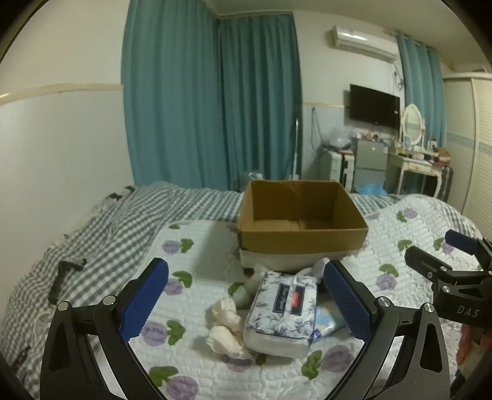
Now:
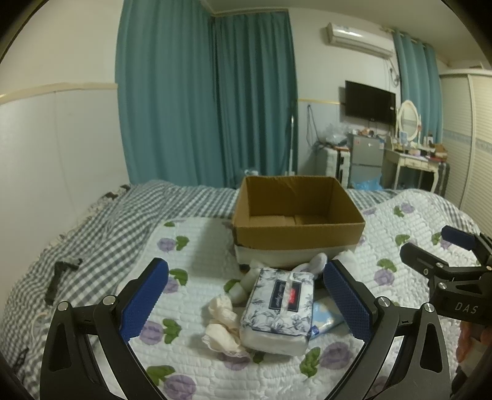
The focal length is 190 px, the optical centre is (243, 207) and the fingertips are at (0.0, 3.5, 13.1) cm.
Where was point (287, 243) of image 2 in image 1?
[291, 248]
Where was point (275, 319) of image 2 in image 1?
[278, 322]
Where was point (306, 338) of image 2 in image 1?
[308, 340]
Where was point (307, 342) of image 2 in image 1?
[309, 345]
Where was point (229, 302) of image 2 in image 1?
[233, 305]
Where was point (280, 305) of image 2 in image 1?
[283, 308]
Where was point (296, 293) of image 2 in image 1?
[300, 296]
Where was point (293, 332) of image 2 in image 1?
[295, 335]
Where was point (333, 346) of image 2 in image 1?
[334, 349]
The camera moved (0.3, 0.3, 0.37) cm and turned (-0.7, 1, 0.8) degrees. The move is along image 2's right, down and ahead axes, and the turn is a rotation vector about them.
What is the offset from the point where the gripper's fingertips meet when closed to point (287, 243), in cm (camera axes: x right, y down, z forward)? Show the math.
Match in image 1: (291, 248)
Lens distortion: small
With the camera's turn undone = (291, 248) rotated by (0.7, -1, -0.8) degrees = (288, 245)
Disparity in y = 245 − 243 = 2 px, too small to triangulate
Depth ≈ 28.2 cm
Right of the camera ≈ 6.6 cm
Down from the camera ≈ 5.5 cm
Offset = (right, down, depth) − fingertips = (6.6, 5.5, 28.2) − (0.0, 3.5, 13.1) = (6.6, 2.0, 15.1) cm
Between the fingers? no
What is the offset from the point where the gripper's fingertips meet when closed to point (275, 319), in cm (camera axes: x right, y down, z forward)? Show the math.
Match in image 1: (278, 322)
Lens distortion: too large to triangulate
Depth ≈ 18.6 cm
Right of the camera ≈ 3.6 cm
Down from the camera ≈ 12.7 cm
Offset = (right, down, depth) − fingertips = (3.6, 12.7, 18.6) − (0.0, 3.5, 13.1) = (3.6, 9.2, 5.5) cm
Between the fingers? no
